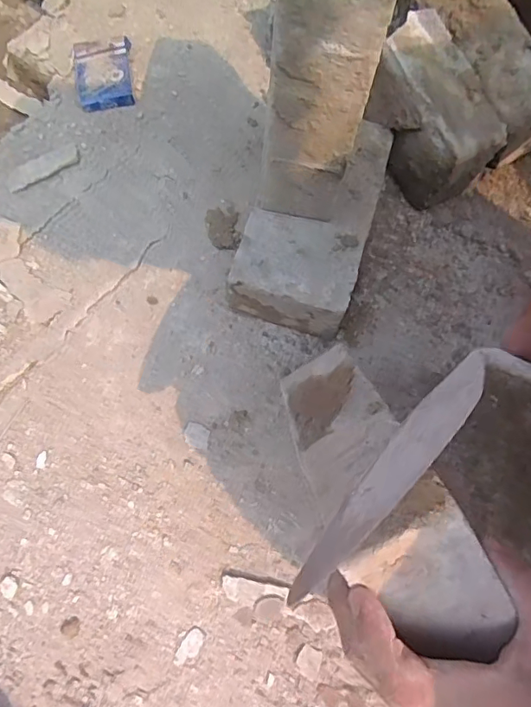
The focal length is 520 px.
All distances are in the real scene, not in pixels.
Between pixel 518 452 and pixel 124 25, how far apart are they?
2.082 ft

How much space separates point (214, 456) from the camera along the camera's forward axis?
454 millimetres

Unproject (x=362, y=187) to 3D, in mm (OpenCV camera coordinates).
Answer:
(91, -155, 485)

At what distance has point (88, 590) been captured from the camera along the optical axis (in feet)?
1.351

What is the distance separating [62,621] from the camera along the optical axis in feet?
1.328

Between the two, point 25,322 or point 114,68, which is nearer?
point 25,322

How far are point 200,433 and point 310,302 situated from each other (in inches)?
5.92

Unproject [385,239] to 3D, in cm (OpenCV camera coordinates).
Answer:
(12.3, -11.7, 53.2)

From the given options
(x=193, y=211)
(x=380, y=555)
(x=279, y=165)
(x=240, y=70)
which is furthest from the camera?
(x=240, y=70)

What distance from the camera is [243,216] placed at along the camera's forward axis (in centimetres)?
53.8

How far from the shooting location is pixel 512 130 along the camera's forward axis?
0.478 m

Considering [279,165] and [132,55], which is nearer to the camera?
[279,165]

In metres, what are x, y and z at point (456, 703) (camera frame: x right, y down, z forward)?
(0.076, 0.139, 0.206)

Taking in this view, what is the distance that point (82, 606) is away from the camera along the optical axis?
0.408 m

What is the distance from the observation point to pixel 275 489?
0.448 meters

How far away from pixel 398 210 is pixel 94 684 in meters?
0.508

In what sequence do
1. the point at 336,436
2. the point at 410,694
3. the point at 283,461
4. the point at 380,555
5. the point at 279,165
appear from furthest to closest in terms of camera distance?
the point at 283,461 → the point at 279,165 → the point at 336,436 → the point at 380,555 → the point at 410,694

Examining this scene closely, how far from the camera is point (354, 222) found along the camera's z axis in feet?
1.535

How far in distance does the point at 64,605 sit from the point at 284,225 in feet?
1.196

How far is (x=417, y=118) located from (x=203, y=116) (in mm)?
241

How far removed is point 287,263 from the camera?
0.454 metres

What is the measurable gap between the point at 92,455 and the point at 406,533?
0.306 metres
